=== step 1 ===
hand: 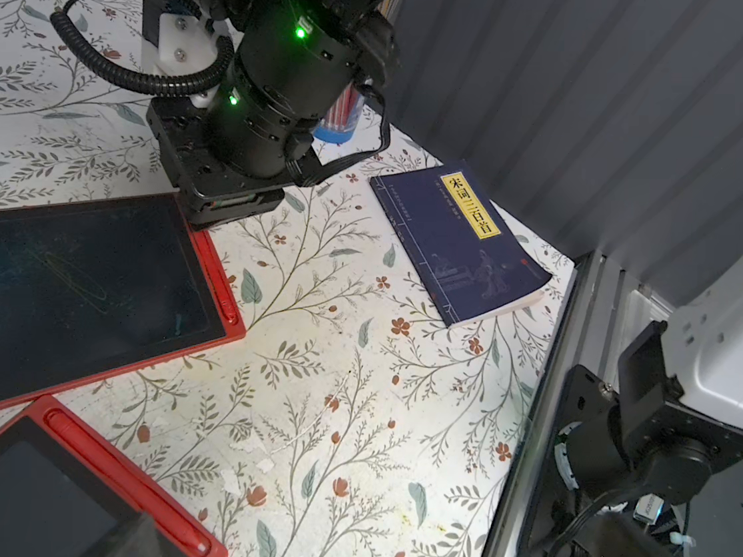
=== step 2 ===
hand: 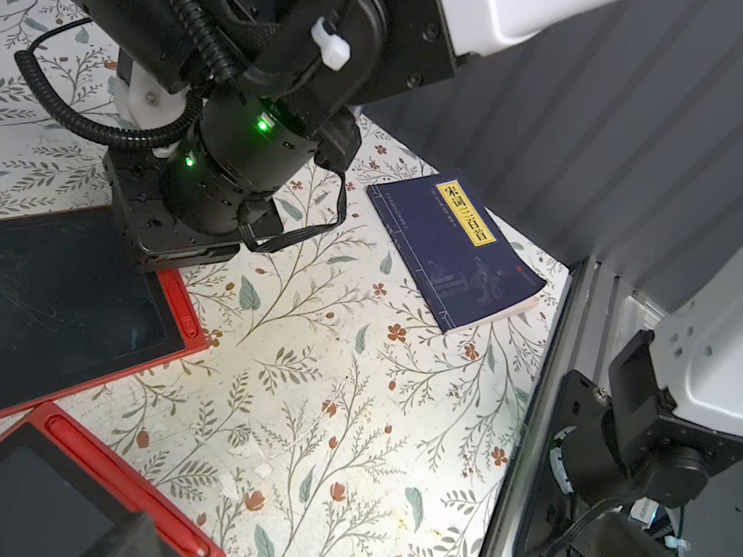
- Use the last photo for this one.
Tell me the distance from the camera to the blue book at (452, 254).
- It's 19.0 inches away.
